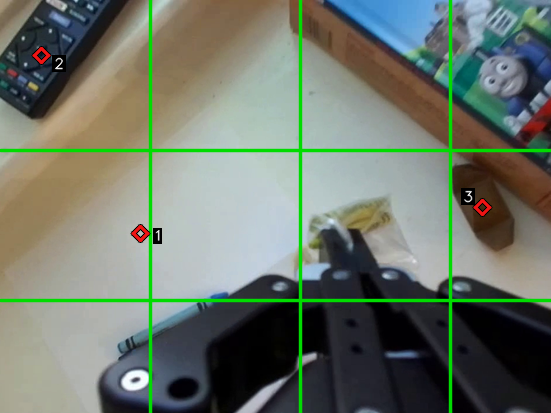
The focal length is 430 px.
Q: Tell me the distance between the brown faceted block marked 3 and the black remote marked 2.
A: Somewhere around 31.0 centimeters.
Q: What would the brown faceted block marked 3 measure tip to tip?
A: Probably 6.3 centimeters.
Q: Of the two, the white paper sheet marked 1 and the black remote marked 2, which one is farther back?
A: The white paper sheet is further away.
